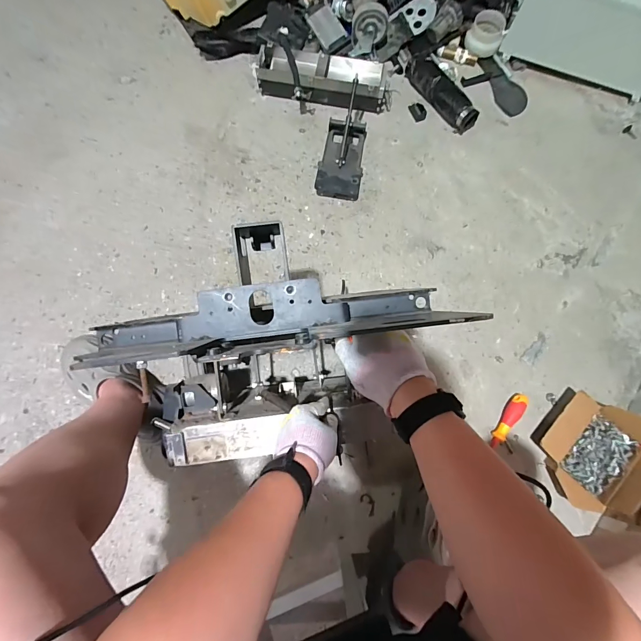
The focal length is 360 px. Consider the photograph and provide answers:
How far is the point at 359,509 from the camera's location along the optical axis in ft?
2.385

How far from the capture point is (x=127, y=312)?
0.826 meters

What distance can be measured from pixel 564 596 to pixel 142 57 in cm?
141.1

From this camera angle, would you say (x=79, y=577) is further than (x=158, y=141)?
No

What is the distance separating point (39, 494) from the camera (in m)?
0.324

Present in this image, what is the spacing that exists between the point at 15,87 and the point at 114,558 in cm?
125.6

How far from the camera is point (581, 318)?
0.839 m

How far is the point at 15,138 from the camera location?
948mm

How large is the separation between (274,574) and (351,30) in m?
1.221

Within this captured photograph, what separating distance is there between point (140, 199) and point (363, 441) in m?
0.799

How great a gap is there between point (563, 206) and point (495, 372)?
46.4 cm

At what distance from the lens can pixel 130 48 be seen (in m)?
1.037

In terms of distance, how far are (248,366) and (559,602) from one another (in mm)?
643

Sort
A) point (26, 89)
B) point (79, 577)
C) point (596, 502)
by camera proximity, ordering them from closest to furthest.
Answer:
1. point (79, 577)
2. point (596, 502)
3. point (26, 89)

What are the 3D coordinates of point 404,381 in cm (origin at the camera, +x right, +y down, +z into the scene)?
(8.6, 6.2, 36.2)

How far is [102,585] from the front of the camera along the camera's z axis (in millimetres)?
349

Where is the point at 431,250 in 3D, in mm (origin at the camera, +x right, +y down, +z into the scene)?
(275, -174, 881)

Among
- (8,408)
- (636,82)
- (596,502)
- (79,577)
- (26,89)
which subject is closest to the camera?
(79,577)

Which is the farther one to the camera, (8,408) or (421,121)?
(421,121)

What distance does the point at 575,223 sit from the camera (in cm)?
88.0

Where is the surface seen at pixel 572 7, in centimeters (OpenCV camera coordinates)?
(59.7, -74.3, 84.3)

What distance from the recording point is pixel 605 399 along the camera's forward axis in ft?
2.573
